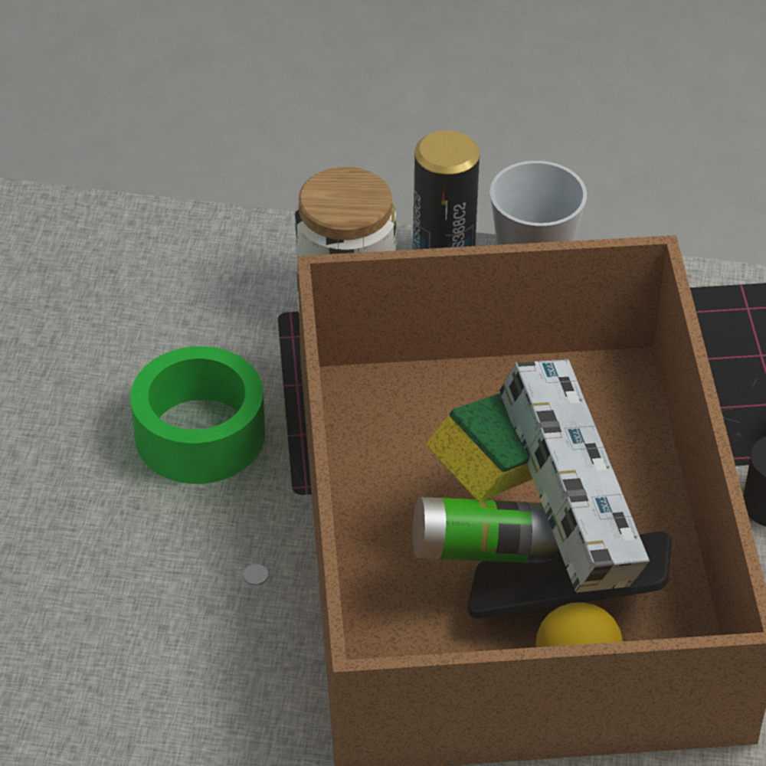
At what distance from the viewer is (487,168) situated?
3068mm

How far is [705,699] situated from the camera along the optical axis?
1.553 m

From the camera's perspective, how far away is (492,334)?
1.835 meters

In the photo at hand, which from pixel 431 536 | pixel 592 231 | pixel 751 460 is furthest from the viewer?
pixel 592 231

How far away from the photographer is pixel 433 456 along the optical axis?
1778mm

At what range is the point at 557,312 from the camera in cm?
182.2

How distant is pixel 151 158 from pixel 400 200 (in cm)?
34.9

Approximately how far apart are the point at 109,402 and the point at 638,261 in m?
0.439

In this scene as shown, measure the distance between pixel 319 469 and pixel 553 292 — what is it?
0.975 ft

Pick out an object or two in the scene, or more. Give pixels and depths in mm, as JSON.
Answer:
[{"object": "bottle", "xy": [482, 531], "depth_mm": 1615}, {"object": "cup", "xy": [537, 203], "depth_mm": 1918}]

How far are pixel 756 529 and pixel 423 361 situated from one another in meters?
0.308

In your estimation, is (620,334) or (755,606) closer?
(755,606)

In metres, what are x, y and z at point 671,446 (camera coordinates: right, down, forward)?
(0.228, 0.051, 1.787)

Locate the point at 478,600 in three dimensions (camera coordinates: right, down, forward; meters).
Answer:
(0.070, 0.158, 1.646)

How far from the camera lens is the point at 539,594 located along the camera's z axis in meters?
1.629

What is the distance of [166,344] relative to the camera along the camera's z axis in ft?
6.123

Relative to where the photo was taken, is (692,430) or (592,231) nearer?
(692,430)

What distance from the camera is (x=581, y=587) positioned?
5.191 ft
